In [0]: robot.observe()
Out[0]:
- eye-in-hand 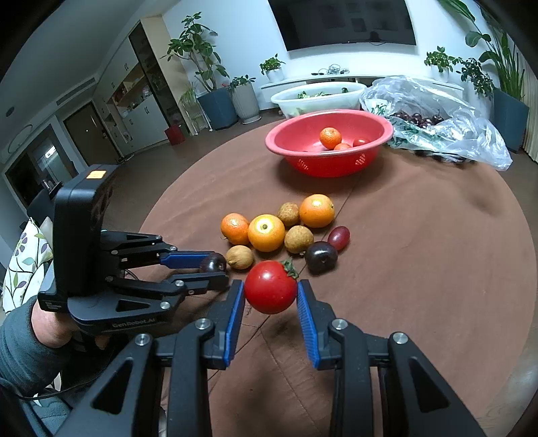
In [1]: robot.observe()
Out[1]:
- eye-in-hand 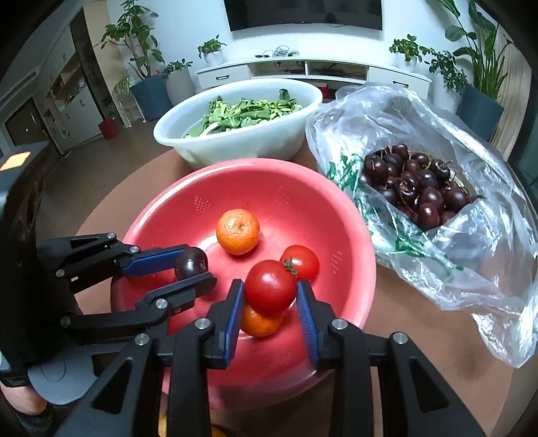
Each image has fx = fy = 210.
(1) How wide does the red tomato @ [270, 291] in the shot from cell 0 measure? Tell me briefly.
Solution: 3.0cm wide.
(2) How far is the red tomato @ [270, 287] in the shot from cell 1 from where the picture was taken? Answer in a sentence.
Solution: It's about 10.6cm away.
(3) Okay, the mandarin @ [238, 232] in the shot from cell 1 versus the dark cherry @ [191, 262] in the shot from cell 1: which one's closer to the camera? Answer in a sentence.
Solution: It's the dark cherry.
